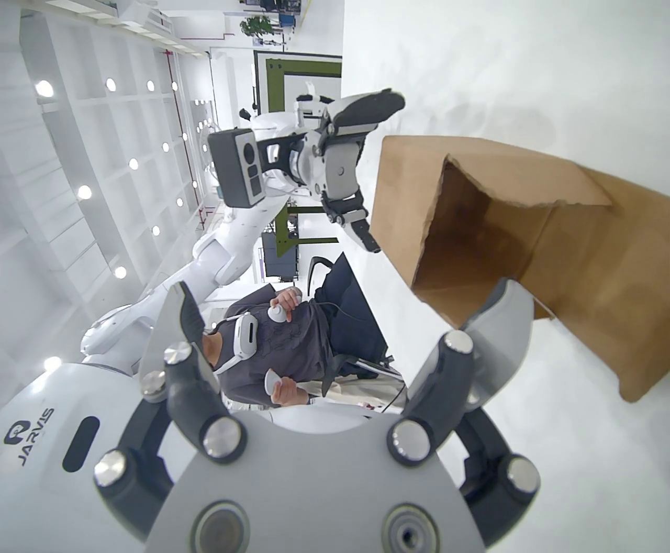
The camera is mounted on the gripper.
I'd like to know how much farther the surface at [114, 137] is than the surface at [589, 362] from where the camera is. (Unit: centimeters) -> 435.4cm.
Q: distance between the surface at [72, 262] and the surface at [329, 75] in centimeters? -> 516.2cm.
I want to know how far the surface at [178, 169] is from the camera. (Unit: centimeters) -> 633.9cm.
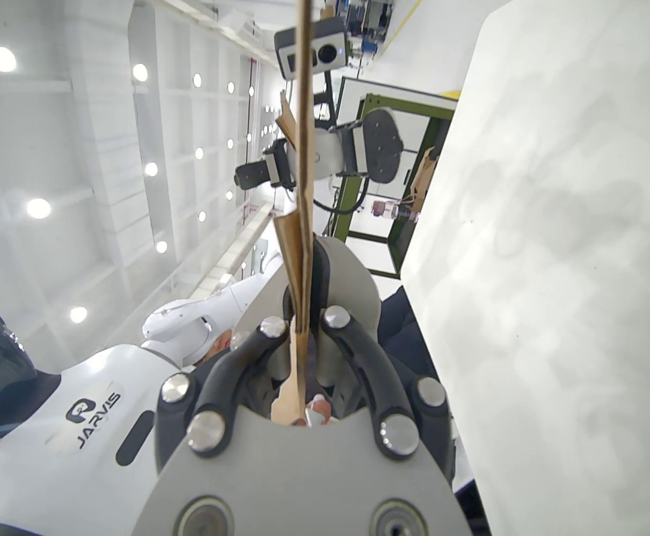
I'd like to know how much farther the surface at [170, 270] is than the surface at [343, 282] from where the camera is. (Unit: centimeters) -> 528.5cm.
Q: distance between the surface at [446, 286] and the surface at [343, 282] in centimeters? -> 43.0cm.
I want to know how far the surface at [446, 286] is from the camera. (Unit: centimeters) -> 47.4cm.
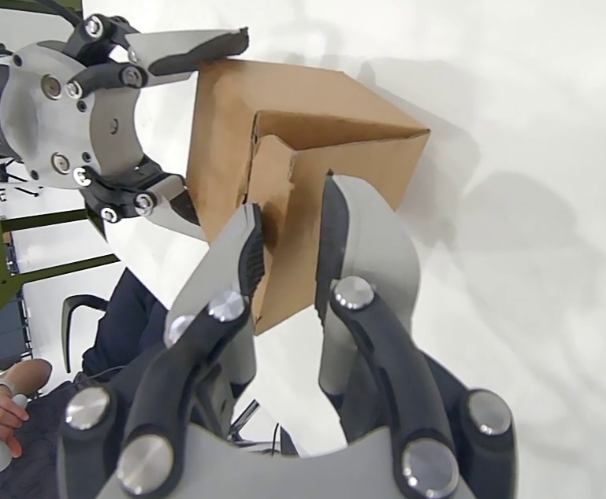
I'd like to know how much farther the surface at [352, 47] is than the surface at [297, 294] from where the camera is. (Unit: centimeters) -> 4.3cm.
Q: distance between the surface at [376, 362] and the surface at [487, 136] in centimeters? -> 13.8cm.
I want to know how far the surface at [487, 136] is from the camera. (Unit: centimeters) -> 16.8cm.
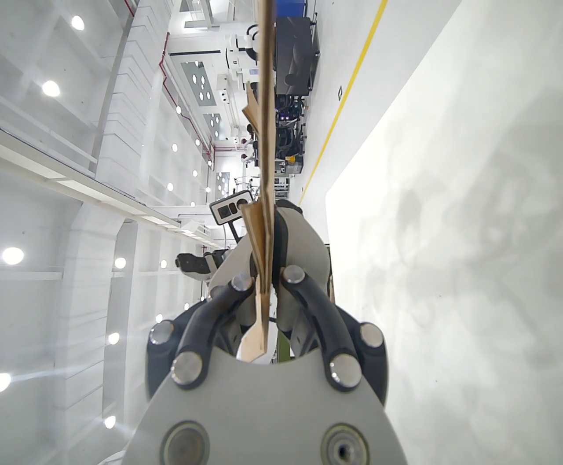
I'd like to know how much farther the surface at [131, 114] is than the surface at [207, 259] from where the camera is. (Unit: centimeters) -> 433.5cm.
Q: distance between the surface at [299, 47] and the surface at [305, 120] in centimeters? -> 139.4cm.
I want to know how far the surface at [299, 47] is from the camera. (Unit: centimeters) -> 317.0cm.
